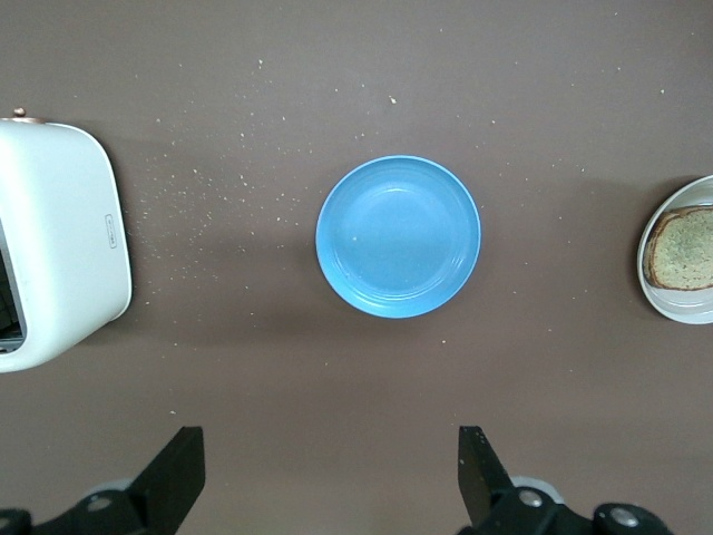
Hey, could you tell me where the white toaster sits relative to the gripper camera? Give me x, y, z in cm, with the axes defined as x right, y up, z backward.

(-27.2, -0.3, -39.4)

